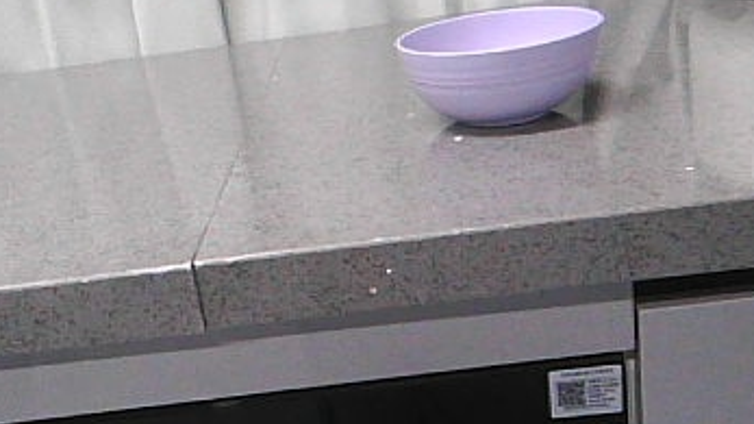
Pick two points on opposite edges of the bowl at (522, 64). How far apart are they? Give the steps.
True size ~ 11.6 cm
Edges: (410, 80), (595, 55)
Size in the image = sqrt((595 - 410)**2 + (80 - 55)**2) = 187 px
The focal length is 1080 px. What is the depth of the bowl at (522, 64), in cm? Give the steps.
Depth = focal length * true size / size in the image = 1080 * 11.6 / 187 = 67.0 cm
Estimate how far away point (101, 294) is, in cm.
56.1
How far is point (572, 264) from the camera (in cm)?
54.7
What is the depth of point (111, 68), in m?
1.11
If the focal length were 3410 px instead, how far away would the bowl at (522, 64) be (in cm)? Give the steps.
Depth = focal length * true size / size in the image = 3410 * 11.6 / 187 = 211.5 cm
